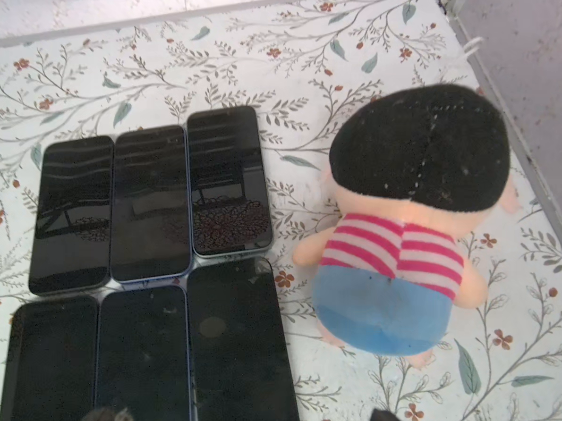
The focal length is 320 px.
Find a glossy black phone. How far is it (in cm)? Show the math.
Pixel: (142, 345)
Opposite edges: (95, 406), (190, 401)
Size in the image = √((190 - 95)² + (406 - 401)²) = 95 px
Real size ≈ 7.0 cm
Depth = focal length × real size / size in the image = 320 × 7.0 / 95 = 23.6 cm
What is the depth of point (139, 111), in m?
0.34
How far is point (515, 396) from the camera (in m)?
0.22
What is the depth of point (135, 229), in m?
0.28
